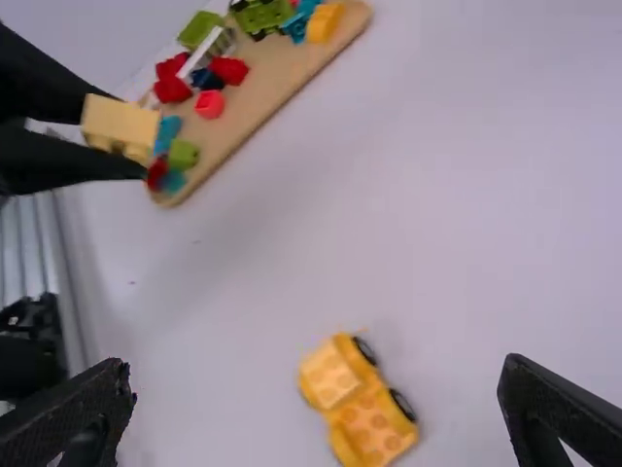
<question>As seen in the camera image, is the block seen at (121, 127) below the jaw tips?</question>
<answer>no</answer>
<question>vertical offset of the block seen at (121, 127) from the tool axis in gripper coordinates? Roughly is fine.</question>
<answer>up: 42 millimeters</answer>
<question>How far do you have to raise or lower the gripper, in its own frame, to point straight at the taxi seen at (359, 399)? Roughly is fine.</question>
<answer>down: 154 millimeters</answer>
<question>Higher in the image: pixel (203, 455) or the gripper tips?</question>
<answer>the gripper tips</answer>
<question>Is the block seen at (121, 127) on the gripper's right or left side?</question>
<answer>left</answer>
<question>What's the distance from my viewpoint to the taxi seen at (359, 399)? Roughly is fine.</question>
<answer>roughly 278 millimeters</answer>
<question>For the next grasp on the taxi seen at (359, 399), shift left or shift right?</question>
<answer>right</answer>
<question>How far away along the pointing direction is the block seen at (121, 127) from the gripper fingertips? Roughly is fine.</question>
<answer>roughly 113 millimeters</answer>
